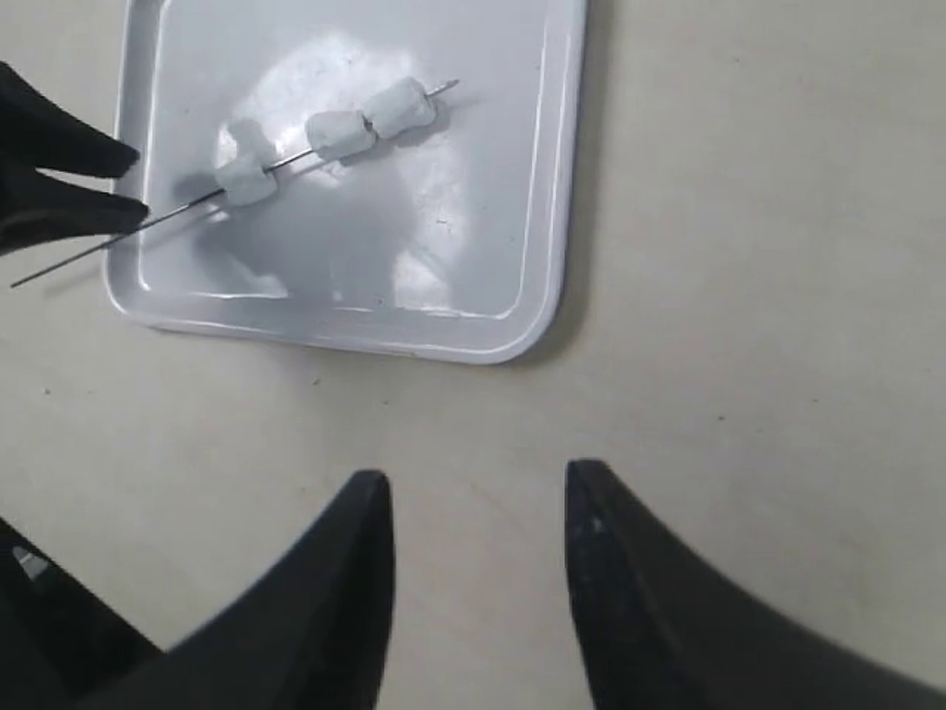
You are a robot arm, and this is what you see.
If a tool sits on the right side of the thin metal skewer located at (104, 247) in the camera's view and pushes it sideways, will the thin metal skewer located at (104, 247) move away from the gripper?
yes
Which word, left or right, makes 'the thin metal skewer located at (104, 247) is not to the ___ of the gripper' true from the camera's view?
right
